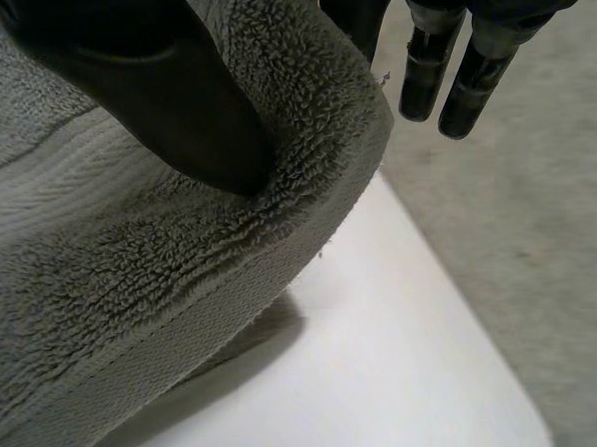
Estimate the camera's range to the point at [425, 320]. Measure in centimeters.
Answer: It's 47.4cm away.
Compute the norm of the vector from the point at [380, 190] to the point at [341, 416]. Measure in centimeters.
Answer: 39.3cm or so.
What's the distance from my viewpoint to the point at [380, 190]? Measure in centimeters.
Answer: Roughly 61.7cm.
